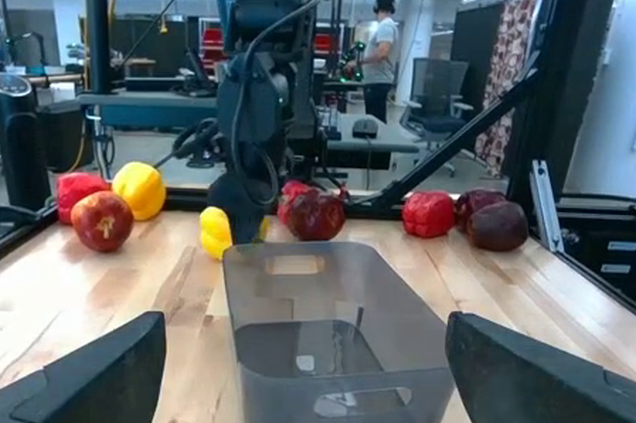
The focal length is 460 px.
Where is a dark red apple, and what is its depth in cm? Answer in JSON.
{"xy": [315, 210], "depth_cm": 62.7}
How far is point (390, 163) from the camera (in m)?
1.115
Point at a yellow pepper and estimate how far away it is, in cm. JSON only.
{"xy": [139, 187], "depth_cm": 69.0}
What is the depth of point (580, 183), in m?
3.975
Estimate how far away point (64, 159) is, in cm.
425.0
